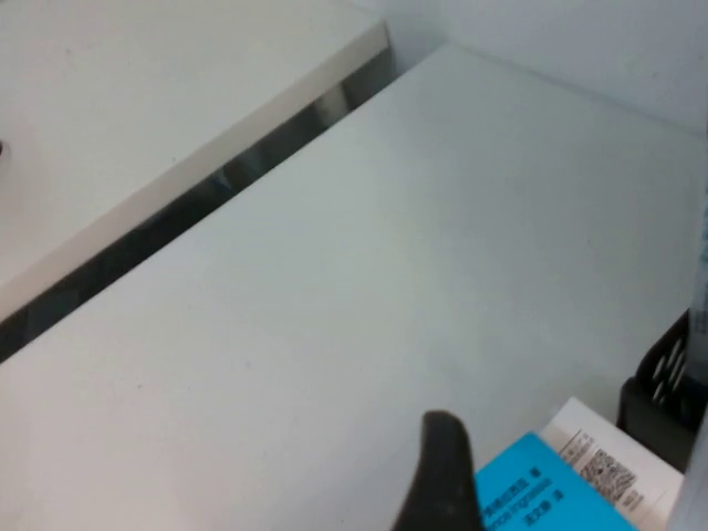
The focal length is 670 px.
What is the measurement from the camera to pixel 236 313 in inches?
19.89

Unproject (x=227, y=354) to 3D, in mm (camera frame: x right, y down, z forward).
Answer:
(-90, 53, 483)

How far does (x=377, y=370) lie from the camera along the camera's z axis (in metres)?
0.45

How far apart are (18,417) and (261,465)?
203mm

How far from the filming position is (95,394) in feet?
1.61

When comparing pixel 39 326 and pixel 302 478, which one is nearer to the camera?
pixel 302 478

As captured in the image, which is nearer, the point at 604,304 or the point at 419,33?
the point at 604,304

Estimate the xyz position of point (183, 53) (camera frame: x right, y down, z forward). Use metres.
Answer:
(-0.189, -0.254, 0.758)

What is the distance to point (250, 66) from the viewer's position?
2.317 feet

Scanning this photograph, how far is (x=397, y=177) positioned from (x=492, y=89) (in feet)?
0.42

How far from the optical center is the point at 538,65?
593 millimetres

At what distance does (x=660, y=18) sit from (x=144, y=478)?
47.3cm

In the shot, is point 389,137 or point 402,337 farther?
point 389,137

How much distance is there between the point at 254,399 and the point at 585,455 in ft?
0.71

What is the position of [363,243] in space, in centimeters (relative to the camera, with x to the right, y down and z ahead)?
(0.9, -2.8, 51.8)

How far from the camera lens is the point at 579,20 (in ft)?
1.74

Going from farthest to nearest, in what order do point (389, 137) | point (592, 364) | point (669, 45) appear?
point (389, 137), point (669, 45), point (592, 364)

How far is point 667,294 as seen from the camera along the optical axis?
0.43 meters

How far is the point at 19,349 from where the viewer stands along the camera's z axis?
1.915ft

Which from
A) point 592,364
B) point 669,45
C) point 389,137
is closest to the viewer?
point 592,364

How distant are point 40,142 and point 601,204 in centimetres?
56.4

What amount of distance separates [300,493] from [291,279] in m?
0.17

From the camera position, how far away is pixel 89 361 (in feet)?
1.68
